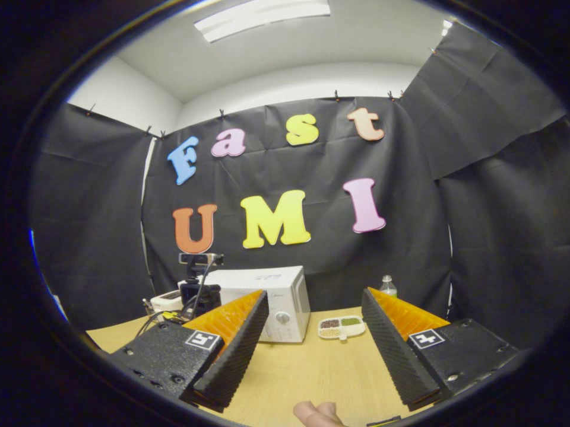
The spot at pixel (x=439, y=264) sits 0.696 meters from the camera.
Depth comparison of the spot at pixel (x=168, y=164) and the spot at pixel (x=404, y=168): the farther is the spot at pixel (x=168, y=164).
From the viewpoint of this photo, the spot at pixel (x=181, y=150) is 1.140 meters away.
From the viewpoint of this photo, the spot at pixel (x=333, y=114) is 1.027 meters away.
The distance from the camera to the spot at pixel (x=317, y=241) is 0.898 meters.
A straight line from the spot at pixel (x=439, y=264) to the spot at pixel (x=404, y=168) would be 0.612 meters long.
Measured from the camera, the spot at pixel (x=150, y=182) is 0.989 meters away.
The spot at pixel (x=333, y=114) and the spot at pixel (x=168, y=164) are 1.197 meters apart.
